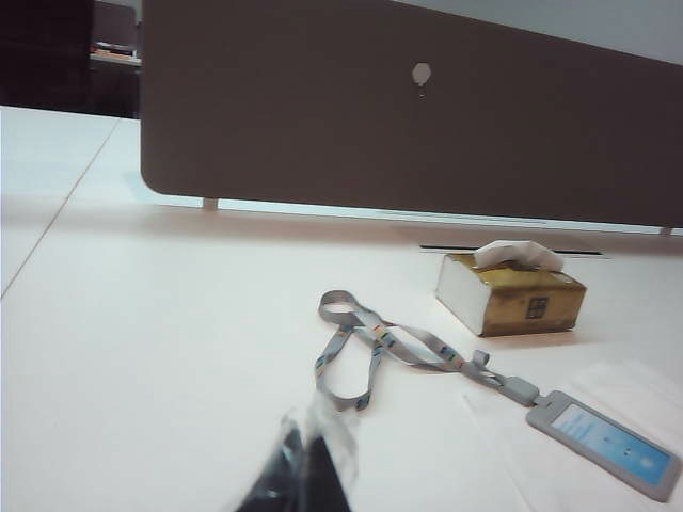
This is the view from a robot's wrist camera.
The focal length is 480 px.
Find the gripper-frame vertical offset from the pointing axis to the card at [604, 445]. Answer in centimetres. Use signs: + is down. 24.2
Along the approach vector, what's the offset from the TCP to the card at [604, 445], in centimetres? 20.6
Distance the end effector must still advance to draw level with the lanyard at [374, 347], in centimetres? 30.5
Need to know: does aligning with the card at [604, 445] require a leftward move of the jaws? No
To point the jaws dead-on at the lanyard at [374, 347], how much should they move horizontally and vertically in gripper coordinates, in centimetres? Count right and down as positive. (2.9, 22.5)
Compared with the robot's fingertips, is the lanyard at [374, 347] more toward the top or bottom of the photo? Top
